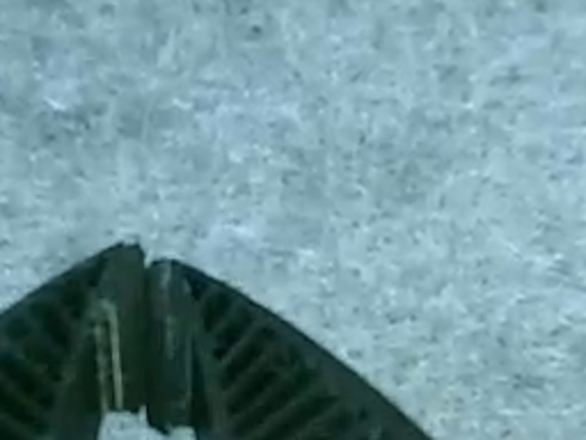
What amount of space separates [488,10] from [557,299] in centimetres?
4.8

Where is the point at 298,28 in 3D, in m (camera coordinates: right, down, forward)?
(0.001, -0.025, 0.131)

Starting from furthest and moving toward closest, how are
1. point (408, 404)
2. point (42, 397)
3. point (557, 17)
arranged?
point (408, 404), point (557, 17), point (42, 397)

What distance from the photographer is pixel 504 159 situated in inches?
5.66

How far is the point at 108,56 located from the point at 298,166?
3.1 cm

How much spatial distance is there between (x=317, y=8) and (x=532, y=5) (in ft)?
0.090

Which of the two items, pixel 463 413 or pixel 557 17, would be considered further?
pixel 463 413

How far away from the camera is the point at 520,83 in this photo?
0.450 ft

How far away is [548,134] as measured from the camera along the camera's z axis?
0.142 metres

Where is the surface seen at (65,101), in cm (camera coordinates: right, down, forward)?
(-3.1, -1.6, 13.6)

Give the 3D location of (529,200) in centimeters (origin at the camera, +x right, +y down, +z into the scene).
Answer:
(3.3, -0.3, 14.8)

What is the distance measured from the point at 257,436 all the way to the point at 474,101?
60 millimetres

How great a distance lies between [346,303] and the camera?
0.516 feet

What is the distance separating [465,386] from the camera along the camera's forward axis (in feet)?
0.547

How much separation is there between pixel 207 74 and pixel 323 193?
25mm

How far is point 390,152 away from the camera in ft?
0.468

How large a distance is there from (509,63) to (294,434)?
0.061 m

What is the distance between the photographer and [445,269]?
0.506 feet

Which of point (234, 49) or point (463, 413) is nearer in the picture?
point (234, 49)

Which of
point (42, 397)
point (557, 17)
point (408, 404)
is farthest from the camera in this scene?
point (408, 404)

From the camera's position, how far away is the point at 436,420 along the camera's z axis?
6.72 inches

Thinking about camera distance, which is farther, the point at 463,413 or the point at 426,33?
the point at 463,413

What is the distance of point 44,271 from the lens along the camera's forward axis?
0.152 metres
